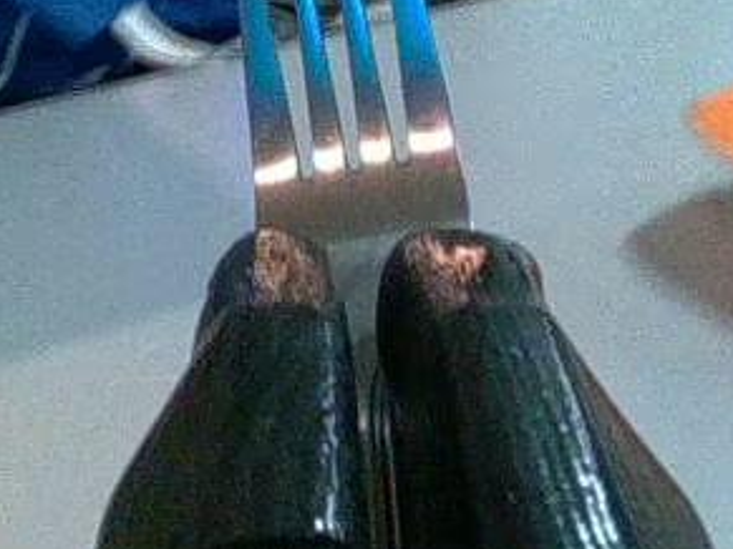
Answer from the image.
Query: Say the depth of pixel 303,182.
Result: 11.2 cm.
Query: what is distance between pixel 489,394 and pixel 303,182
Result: 4.9 cm.
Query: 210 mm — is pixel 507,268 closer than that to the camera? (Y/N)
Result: Y.
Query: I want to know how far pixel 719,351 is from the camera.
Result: 40.8 cm.
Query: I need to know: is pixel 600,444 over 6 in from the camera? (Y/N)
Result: N.
